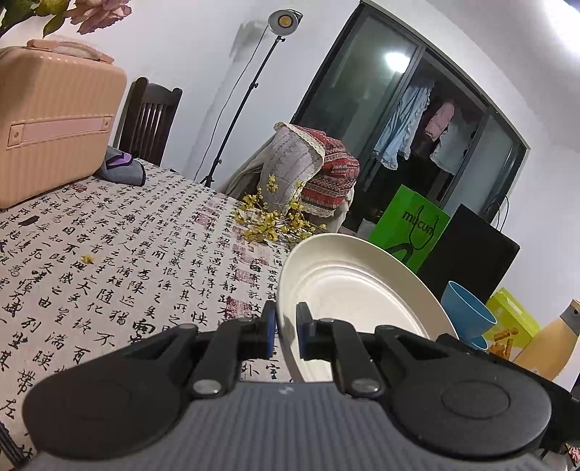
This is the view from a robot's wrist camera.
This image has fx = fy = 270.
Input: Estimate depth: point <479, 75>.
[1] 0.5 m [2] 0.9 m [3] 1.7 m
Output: [3] 1.7 m
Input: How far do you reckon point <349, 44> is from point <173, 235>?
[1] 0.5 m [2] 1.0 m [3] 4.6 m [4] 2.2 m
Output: [4] 2.2 m
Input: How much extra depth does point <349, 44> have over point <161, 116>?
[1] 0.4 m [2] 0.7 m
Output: [2] 0.7 m
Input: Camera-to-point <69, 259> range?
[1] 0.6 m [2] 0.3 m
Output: [2] 0.3 m
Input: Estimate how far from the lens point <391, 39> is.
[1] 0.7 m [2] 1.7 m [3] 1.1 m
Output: [2] 1.7 m
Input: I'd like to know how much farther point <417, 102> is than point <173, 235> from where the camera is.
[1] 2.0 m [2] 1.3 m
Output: [1] 2.0 m
